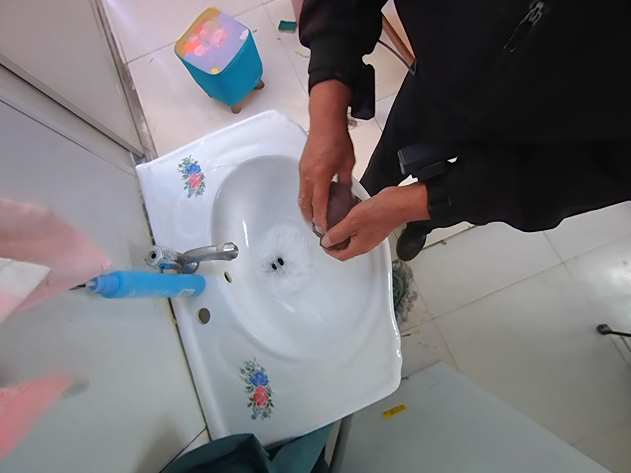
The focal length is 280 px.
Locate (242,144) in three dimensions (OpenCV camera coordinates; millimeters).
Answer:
(-155, -195, 591)

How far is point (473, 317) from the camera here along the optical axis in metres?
1.159

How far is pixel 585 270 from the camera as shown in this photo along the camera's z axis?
1150 millimetres

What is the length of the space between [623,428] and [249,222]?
1.413 metres

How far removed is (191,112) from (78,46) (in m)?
0.572

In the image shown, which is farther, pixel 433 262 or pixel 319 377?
pixel 433 262

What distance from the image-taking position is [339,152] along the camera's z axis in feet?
1.252

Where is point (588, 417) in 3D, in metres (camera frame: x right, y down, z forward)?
(0.940, 0.624, 0.959)

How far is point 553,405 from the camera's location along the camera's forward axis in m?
0.960

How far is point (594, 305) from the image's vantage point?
112.4 centimetres

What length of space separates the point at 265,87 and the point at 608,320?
69.33 inches

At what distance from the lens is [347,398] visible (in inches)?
18.16

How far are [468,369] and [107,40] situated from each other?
7.500ft

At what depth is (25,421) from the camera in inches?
5.55

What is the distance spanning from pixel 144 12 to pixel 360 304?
77.08 inches

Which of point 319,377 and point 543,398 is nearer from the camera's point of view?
point 319,377

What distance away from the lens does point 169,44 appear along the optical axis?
4.879 feet

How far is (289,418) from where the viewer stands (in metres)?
0.464

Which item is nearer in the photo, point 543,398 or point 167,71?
point 543,398

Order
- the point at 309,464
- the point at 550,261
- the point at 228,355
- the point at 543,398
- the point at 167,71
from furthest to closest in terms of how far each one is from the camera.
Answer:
the point at 167,71 → the point at 550,261 → the point at 543,398 → the point at 228,355 → the point at 309,464

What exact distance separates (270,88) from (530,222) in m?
1.362

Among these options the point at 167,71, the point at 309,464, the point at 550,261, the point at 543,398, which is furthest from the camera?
the point at 167,71

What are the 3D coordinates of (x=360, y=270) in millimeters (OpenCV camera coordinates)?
(85, 65, 528)
